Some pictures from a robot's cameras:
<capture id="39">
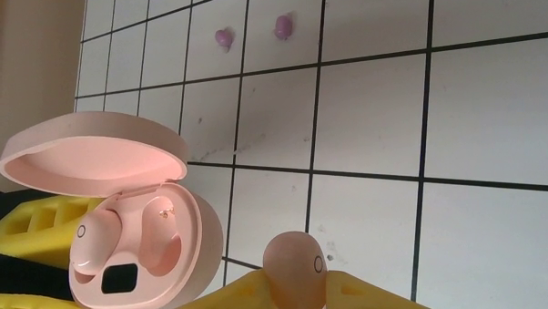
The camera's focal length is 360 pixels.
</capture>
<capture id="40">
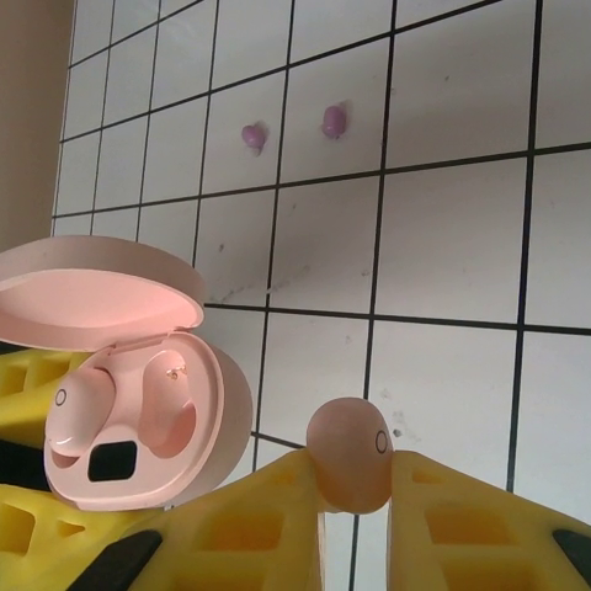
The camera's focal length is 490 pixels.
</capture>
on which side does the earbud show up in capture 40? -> left
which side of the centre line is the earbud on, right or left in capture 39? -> left
